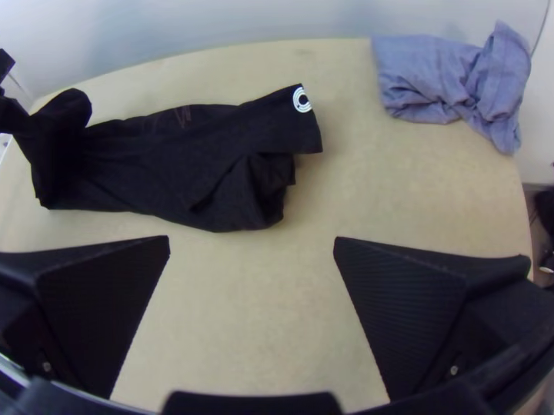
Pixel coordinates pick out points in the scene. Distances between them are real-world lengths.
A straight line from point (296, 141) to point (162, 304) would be 9.2 in long.
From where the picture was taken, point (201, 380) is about 9.0 in away.
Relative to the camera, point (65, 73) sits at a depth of 24.0 in.
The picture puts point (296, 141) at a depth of 10.4 in.
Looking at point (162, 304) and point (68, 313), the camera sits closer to point (68, 313).
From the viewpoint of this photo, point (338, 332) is 9.1 in away.
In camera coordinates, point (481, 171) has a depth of 10.0 in.
